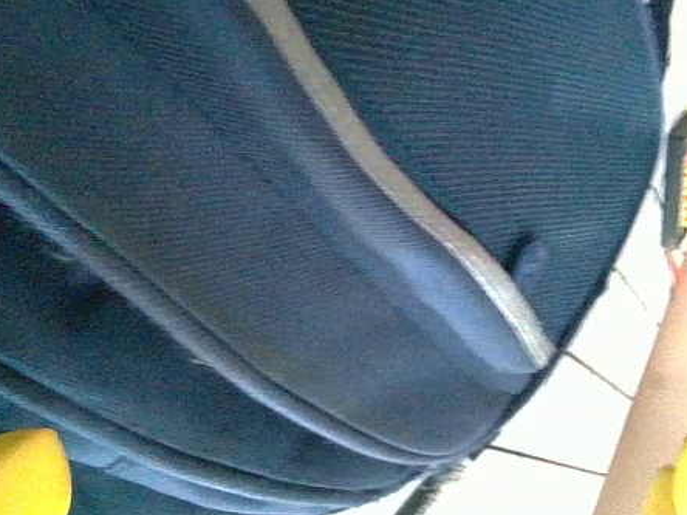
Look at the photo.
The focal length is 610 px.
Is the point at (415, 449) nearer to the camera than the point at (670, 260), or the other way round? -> The point at (415, 449)
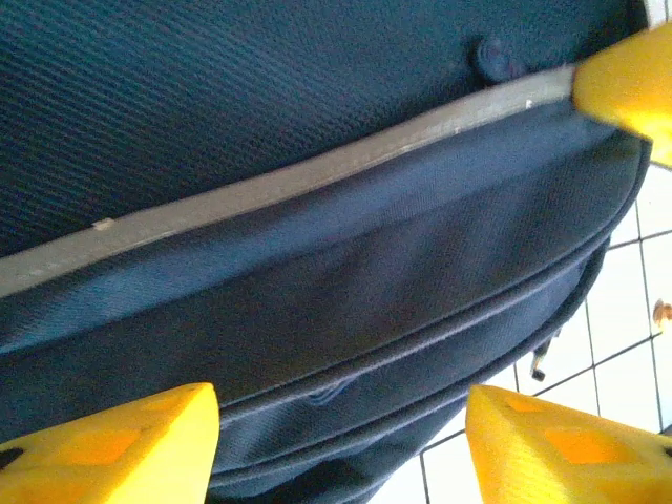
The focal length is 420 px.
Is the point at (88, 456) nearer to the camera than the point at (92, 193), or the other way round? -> The point at (88, 456)
